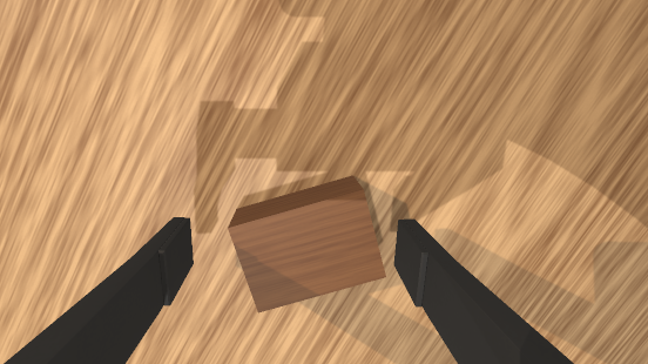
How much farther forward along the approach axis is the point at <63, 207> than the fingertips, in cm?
1.6 cm
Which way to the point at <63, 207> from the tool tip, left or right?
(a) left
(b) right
a
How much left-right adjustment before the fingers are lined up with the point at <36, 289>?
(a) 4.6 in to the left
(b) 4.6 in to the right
a
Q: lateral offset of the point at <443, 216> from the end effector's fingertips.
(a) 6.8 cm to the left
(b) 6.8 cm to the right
b
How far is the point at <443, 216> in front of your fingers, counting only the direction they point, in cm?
2.0 cm
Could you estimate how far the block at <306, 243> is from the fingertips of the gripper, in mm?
5 mm
